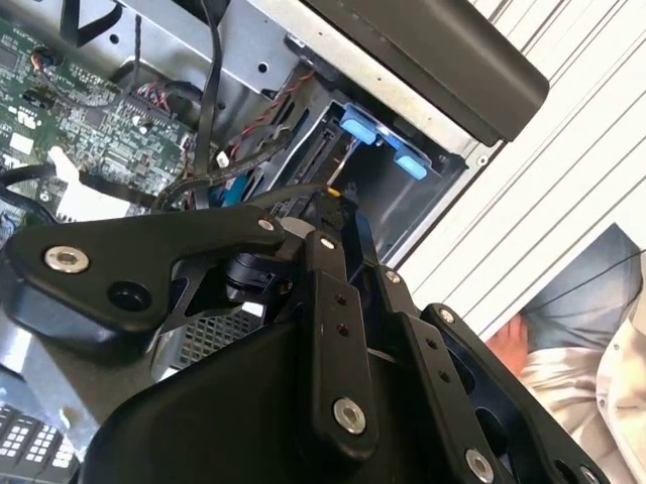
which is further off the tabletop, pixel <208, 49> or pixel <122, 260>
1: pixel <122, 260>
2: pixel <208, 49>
1

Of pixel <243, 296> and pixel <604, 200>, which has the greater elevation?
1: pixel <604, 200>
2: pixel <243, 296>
2

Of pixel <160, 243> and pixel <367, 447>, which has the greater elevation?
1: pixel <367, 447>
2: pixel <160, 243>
1

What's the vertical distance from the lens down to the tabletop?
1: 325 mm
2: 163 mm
1

